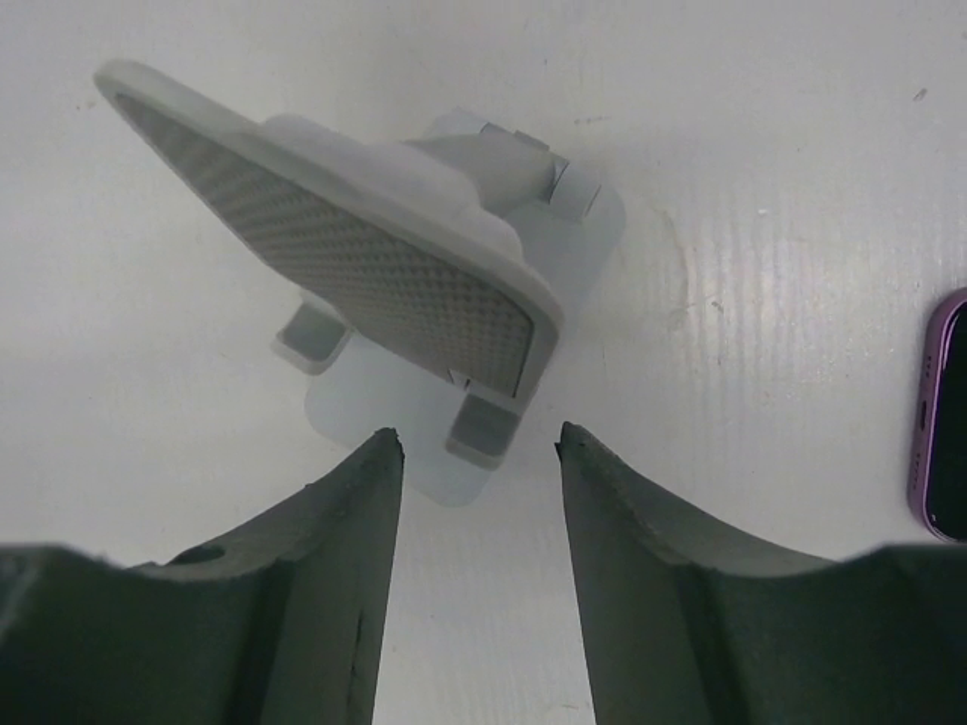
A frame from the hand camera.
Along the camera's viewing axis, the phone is 16 cm out.
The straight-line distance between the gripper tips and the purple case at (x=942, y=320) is 13 cm.
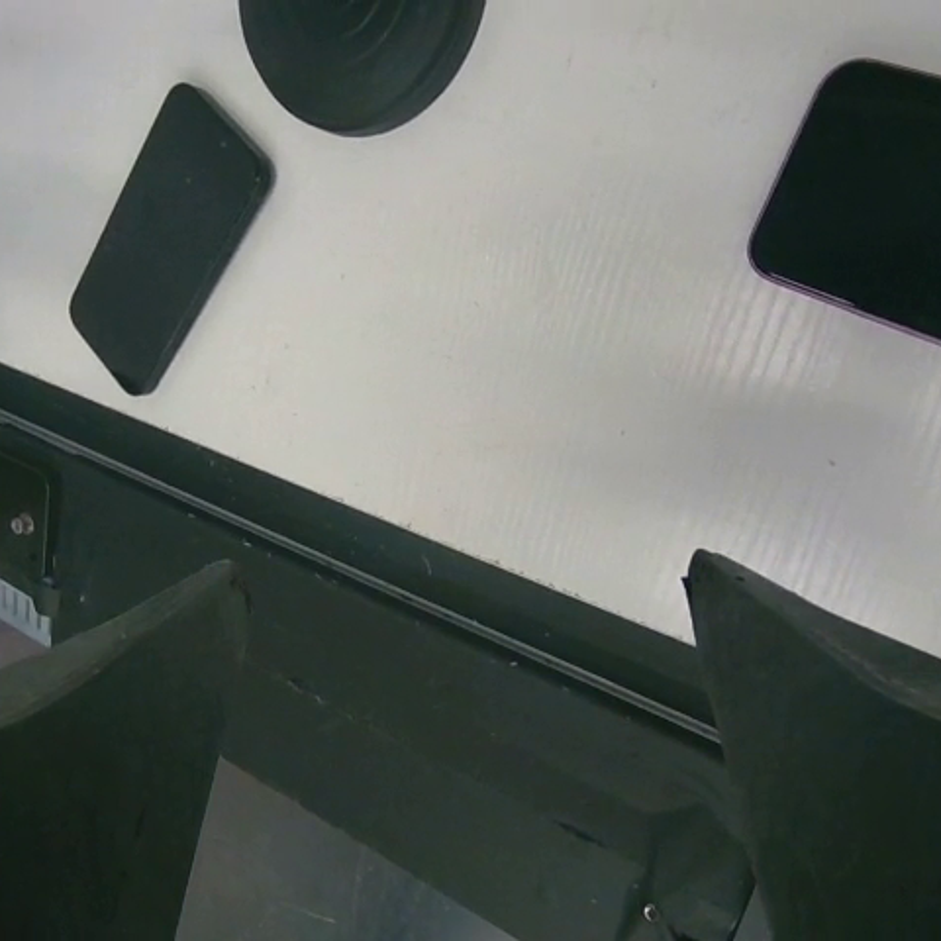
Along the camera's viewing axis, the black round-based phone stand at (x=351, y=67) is 30 cm out.
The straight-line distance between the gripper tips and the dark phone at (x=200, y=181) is 29 cm.
